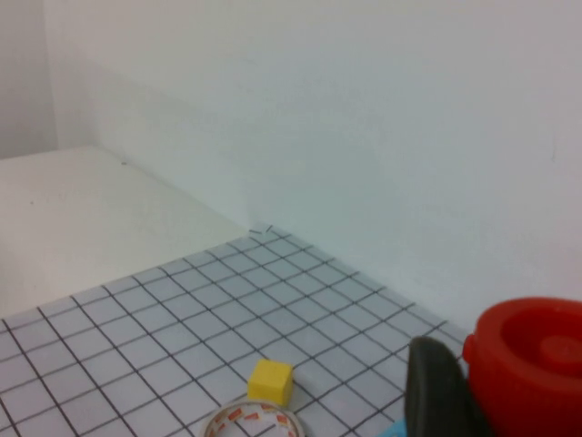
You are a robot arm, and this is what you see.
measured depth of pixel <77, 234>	87.0 centimeters
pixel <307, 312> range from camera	68.0 centimeters
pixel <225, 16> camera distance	82.6 centimeters
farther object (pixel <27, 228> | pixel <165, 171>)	pixel <165, 171>
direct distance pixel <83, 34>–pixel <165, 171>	35.6 centimeters
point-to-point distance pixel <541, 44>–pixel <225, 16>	47.0 centimeters
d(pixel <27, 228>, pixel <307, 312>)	49.4 centimeters
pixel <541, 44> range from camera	52.0 centimeters
